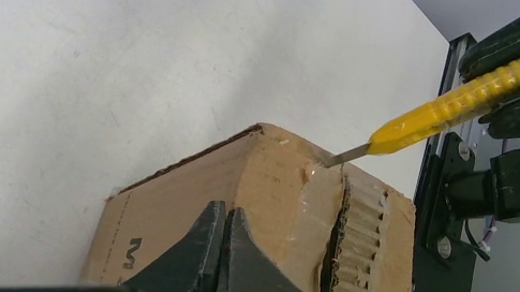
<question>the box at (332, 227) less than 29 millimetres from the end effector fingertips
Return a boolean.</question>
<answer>False</answer>
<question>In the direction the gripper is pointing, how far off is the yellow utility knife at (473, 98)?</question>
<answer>22 millimetres more.</answer>
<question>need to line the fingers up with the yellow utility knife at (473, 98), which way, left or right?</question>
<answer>Right, no doubt.</answer>
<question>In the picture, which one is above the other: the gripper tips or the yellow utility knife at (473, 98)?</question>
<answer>In the picture, the yellow utility knife at (473, 98) is above the gripper tips.</answer>
